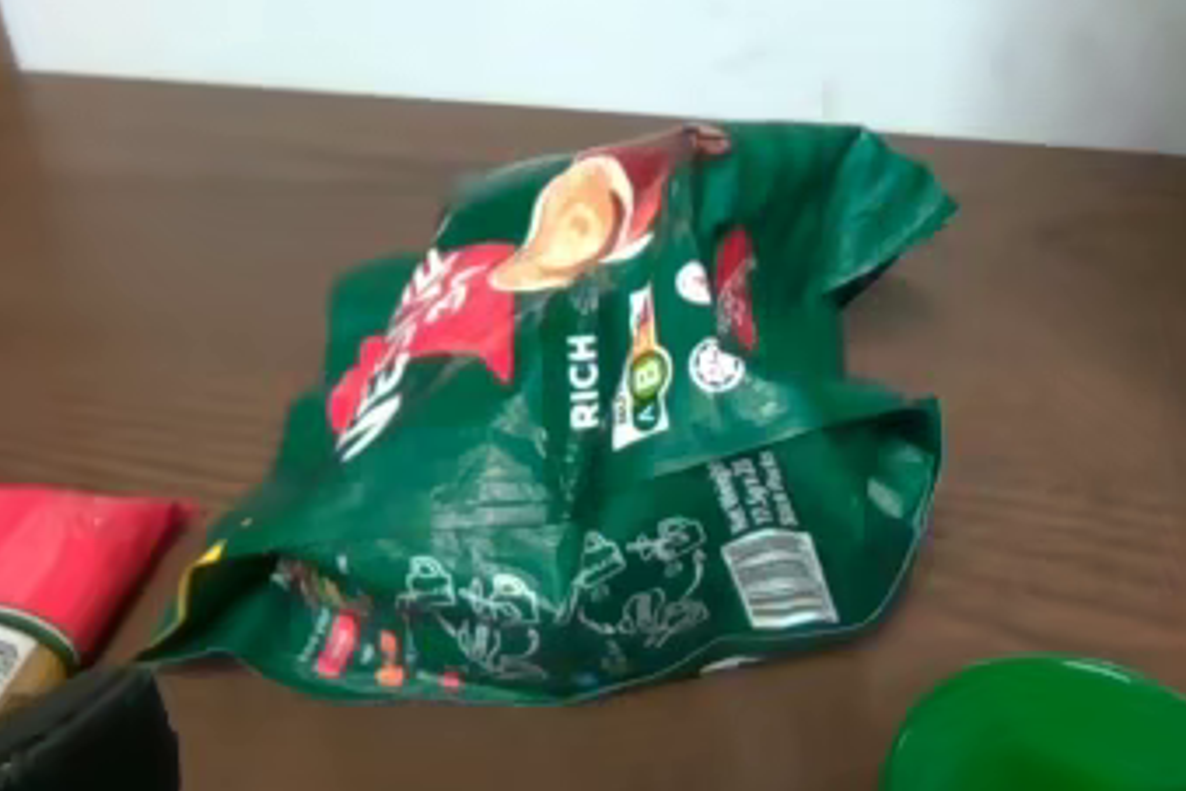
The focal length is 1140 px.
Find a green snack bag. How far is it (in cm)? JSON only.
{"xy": [589, 502], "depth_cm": 27.2}
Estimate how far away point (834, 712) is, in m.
0.30
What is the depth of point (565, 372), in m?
0.29
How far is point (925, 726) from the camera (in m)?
0.20
